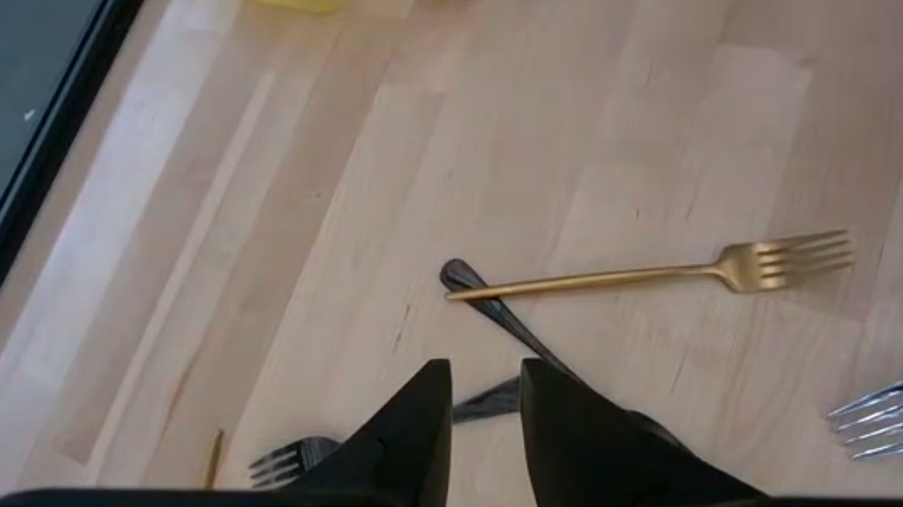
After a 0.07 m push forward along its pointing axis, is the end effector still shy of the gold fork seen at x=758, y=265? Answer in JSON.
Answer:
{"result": true}
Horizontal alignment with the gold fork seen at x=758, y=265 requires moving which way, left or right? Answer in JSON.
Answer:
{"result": "right"}
